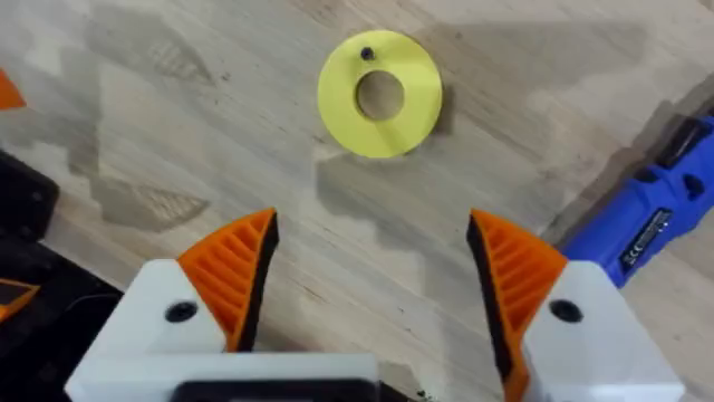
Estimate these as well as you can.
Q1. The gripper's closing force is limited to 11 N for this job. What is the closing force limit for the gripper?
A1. 11 N

Q2. Seen from the camera, which is farther off, the small dark screw @ (x=367, y=51) or the point at (x=407, y=178)?
A2. It's the point at (x=407, y=178).

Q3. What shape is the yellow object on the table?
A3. It is a flat, round ring with a hole in the middle.

Q4. I want to know how far the point at (x=696, y=41) is from the camera.
A4. 10.5 inches.

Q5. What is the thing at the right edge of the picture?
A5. A blue and black tool-like object with a label

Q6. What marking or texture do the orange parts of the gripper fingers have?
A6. Parallel ridges

Q7. Let me know the depth of the point at (x=287, y=217).
A7. It's 13.7 inches away.

Q8. I need to know which of the point at (x=546, y=227) and the point at (x=480, y=28) is farther from the camera.
A8. My answer is the point at (x=546, y=227).

